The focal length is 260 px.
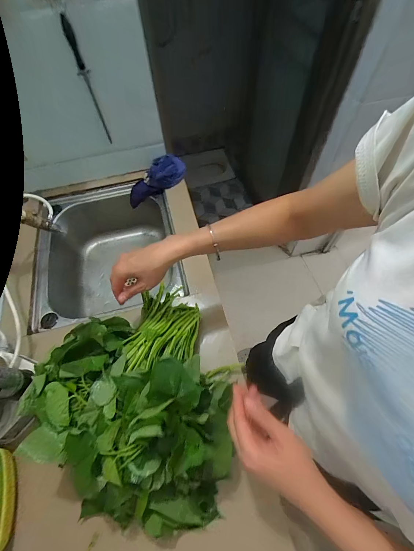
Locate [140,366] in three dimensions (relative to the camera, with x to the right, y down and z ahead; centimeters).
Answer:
(-11.2, 15.3, 43.4)

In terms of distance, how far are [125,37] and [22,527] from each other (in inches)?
40.01

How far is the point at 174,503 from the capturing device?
1.290 feet

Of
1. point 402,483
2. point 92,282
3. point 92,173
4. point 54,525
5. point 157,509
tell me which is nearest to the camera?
point 402,483

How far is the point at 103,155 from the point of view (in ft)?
2.40

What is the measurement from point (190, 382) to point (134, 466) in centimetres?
12.9

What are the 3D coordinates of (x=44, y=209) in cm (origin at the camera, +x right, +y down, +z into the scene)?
(-36.7, -15.0, 57.9)

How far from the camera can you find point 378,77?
2.687ft

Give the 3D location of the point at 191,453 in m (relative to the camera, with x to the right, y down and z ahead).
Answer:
(-0.021, 0.235, 0.338)

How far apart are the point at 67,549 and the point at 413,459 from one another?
68.6cm

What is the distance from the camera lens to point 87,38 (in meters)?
0.53

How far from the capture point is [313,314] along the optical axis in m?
0.40

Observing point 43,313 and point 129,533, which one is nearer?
point 129,533

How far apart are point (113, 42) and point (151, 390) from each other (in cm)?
69.6

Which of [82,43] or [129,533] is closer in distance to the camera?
[129,533]

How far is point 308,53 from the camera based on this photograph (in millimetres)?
806

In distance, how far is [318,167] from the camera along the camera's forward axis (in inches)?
44.05

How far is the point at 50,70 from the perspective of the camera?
1.705 feet

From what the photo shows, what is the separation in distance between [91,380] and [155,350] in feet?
0.35

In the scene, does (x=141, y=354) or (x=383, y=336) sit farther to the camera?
(x=141, y=354)

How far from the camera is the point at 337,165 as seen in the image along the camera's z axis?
1.11m

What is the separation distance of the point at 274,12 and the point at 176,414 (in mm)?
909

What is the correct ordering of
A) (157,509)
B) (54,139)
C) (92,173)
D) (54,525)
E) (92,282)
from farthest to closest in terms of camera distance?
(92,282), (92,173), (54,139), (54,525), (157,509)
